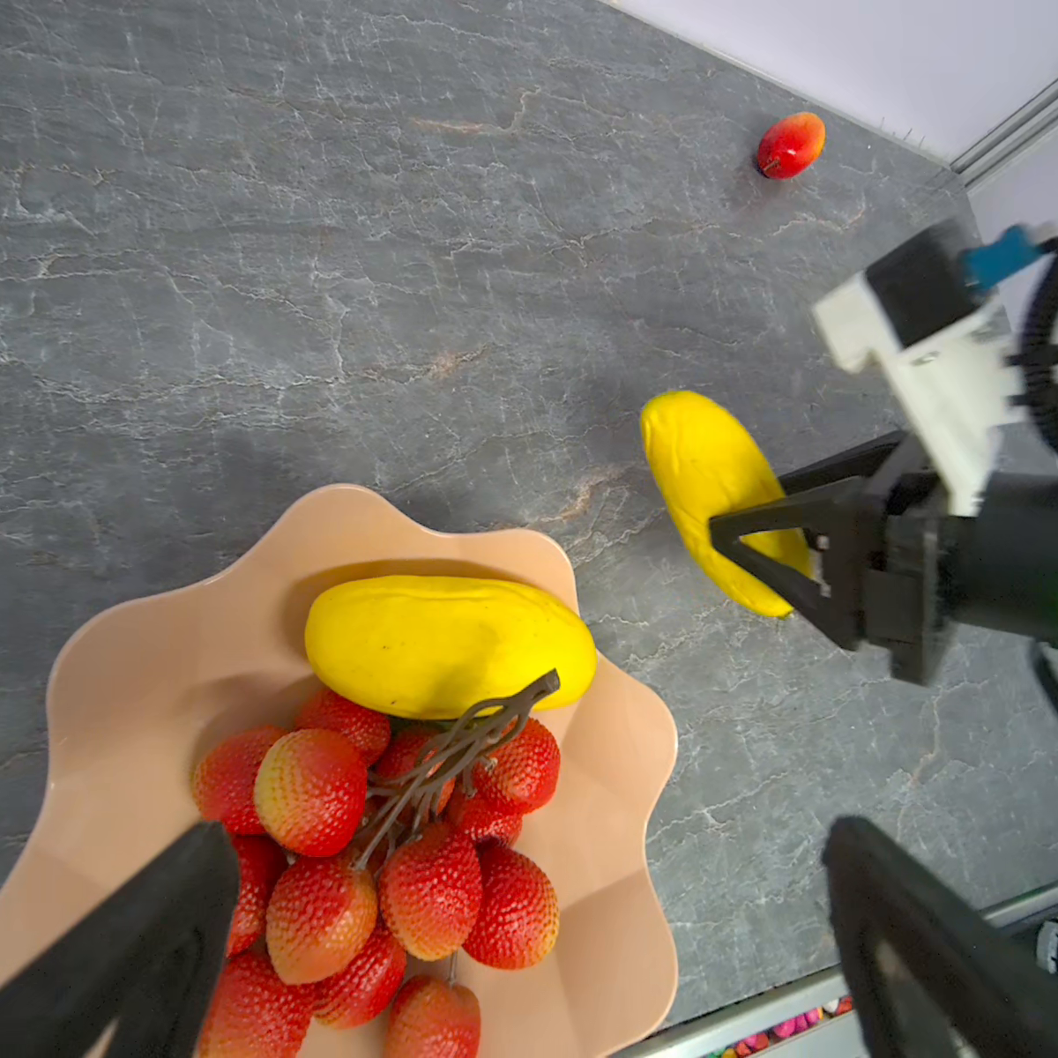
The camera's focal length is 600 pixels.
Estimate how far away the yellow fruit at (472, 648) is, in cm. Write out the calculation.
True size ≈ 12.0 cm
Edges: (305, 643), (596, 653)
Size in pixels = √((596 - 305)² + (653 - 643)²) = 291 px
Distance from the camera = focal length · true size / size in pixels = 600 · 12.0 / 291 = 24.7 cm
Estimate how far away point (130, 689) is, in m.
0.212
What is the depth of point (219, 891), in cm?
9.4
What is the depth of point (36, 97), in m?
0.303
